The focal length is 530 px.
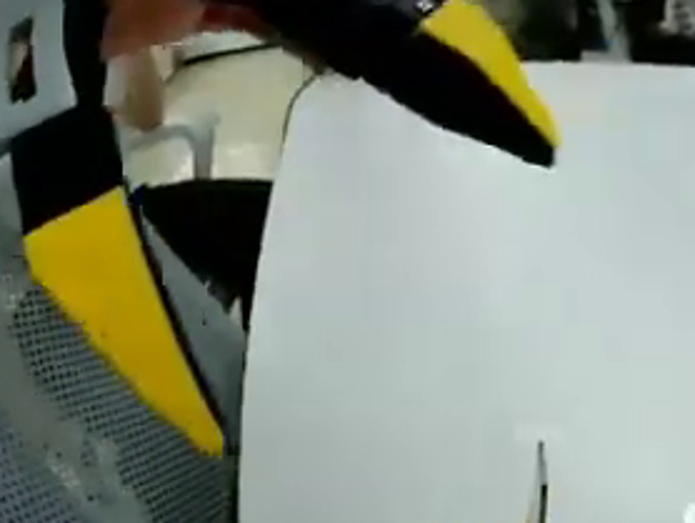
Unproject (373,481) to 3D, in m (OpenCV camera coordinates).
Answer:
(0.007, 0.092, 0.211)

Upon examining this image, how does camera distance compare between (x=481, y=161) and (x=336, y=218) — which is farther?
(x=481, y=161)

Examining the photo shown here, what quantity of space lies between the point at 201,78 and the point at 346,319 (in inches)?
158.34

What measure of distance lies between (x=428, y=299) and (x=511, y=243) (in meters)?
0.075

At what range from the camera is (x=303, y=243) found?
0.363m

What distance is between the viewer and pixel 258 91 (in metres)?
3.272

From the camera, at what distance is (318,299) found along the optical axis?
314 millimetres

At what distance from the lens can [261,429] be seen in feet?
0.797

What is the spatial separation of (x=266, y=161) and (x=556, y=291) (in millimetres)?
2170

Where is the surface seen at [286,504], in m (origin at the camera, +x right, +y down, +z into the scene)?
(-0.032, 0.100, 0.209)

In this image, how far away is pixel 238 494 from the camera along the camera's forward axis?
216mm

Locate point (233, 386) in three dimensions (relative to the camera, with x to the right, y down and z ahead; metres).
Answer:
(-0.064, 0.064, 0.275)

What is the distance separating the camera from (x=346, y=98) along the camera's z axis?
1.982ft

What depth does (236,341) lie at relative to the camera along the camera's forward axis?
0.294 metres

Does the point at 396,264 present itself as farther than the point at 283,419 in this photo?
Yes

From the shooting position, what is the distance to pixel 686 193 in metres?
0.354

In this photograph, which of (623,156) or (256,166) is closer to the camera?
(623,156)

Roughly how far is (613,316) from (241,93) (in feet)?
10.961

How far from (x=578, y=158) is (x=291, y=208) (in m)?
0.244

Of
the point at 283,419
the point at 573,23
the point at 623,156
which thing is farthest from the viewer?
the point at 573,23

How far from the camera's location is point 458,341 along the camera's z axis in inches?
10.54

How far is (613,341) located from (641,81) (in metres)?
0.509

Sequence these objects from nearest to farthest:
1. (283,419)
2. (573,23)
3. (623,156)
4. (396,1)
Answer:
(396,1), (283,419), (623,156), (573,23)
